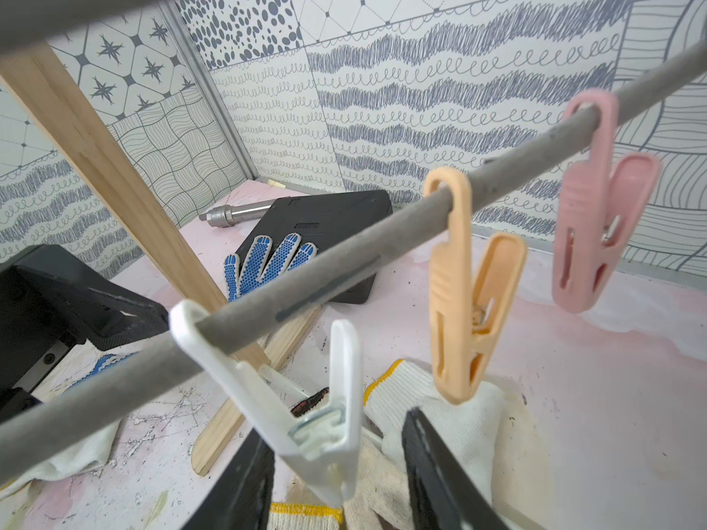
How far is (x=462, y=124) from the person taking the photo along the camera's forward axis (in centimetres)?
40.1

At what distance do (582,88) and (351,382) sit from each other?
0.374m

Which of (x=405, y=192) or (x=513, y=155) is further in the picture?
(x=405, y=192)

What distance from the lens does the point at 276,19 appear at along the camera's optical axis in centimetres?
48.7

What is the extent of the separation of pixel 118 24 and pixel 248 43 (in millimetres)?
298

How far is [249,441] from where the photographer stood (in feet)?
0.258

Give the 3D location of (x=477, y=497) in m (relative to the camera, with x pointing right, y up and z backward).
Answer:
(0.026, -0.046, -0.065)

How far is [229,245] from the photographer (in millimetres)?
625

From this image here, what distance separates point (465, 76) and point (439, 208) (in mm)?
368

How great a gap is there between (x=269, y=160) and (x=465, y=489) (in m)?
0.839

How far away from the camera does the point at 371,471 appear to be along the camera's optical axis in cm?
24.9

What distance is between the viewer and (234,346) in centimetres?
6.5

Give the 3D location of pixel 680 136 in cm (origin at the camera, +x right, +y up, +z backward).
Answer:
(29.7, 10.9, -28.6)

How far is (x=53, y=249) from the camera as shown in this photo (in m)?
0.151

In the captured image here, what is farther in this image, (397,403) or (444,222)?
(397,403)

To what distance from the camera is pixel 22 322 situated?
147mm

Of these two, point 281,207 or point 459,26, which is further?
point 281,207

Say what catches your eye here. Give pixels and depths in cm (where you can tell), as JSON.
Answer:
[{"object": "white peg", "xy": [346, 389], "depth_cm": 8.0}, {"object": "orange peg", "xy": [463, 294]}, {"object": "pink peg", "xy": [591, 215]}]
